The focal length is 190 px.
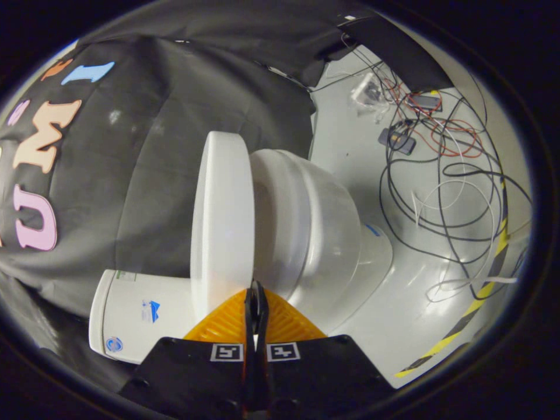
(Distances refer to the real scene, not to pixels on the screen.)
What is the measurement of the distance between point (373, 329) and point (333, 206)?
44.6 cm

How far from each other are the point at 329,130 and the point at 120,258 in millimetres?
1037

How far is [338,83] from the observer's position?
745 mm

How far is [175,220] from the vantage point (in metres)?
0.615

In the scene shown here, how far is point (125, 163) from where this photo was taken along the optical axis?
1.628 feet

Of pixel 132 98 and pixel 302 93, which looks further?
pixel 302 93

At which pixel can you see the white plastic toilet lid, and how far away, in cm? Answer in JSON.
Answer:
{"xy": [223, 216], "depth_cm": 13.0}

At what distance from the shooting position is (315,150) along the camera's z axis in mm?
805

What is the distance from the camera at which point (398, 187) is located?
1.505ft

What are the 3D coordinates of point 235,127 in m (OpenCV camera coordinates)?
(-0.171, -0.388, 0.696)

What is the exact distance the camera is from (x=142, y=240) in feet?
1.806

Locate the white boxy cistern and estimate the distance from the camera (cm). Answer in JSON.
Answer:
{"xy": [136, 318], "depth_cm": 27.6}

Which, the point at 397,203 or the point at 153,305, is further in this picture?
the point at 397,203

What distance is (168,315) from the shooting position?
331 millimetres

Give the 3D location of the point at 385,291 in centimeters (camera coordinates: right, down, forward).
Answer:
(28.1, 23.5, 39.7)

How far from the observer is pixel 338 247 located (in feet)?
0.630

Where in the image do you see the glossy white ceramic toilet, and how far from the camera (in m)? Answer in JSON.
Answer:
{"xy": [317, 233], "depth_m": 0.178}

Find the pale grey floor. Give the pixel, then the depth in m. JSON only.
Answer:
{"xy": [346, 145], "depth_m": 0.653}

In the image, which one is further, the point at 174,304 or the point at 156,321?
the point at 174,304

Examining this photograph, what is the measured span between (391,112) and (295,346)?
0.712m

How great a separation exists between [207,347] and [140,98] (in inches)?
34.64

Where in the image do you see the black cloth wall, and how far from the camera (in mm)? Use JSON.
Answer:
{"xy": [183, 145], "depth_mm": 605}
